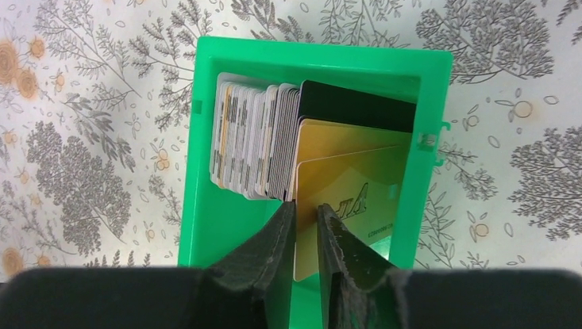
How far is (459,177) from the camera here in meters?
0.198

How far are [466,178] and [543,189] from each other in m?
0.040

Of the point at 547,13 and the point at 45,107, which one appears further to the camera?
the point at 45,107

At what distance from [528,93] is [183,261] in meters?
0.209

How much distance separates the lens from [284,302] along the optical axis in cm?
9.2

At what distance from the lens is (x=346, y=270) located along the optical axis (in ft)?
0.244

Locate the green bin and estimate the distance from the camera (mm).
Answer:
(206, 131), 177 mm

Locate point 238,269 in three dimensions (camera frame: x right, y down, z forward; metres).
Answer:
(-0.011, 0.023, 0.076)

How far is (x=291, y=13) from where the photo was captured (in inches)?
9.18

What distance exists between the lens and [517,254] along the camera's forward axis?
18.8cm

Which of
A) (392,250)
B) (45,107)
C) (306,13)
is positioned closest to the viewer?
(392,250)

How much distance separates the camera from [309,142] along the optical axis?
0.475 ft

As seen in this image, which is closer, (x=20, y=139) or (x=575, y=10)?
(x=575, y=10)

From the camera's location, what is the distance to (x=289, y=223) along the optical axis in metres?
0.115

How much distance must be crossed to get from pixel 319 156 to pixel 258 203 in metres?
0.095

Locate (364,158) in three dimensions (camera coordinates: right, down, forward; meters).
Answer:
(0.036, -0.003, 0.167)

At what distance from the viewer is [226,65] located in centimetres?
17.1

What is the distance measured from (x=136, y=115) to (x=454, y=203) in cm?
25.8
